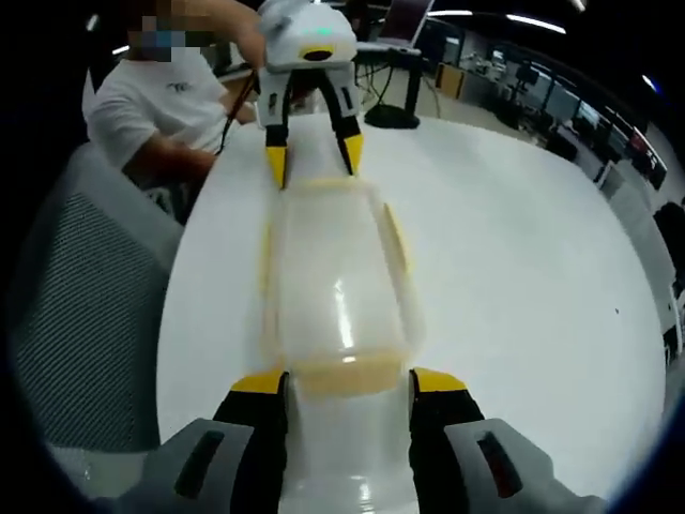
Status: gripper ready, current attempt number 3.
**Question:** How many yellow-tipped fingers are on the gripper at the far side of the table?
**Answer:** Two fingers

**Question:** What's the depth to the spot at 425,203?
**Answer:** About 23.2 cm.

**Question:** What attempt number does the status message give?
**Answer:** The status message gives attempt number 3.

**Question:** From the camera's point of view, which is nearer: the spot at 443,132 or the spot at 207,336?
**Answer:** The spot at 207,336 sits closer.

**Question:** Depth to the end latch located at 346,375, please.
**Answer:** Close to 13.8 cm.

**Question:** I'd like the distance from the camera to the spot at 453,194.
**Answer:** Roughly 24.6 cm from the viewpoint.

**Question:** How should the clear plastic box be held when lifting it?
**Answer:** Grip both sides gently and keep it level

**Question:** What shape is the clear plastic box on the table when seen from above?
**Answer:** It is a rectangle with rounded corners.

